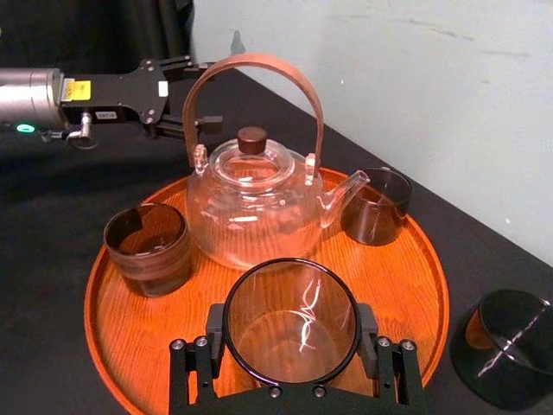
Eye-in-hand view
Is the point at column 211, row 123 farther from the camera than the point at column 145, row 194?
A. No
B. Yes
A
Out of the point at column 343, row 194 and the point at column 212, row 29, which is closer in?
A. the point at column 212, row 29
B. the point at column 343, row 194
B
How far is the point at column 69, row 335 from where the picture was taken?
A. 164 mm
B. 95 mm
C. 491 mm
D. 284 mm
D
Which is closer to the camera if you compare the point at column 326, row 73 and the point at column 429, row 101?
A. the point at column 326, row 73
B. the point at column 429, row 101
B
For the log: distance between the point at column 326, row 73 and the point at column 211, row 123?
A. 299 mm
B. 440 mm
A
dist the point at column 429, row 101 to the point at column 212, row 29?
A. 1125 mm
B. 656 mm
B
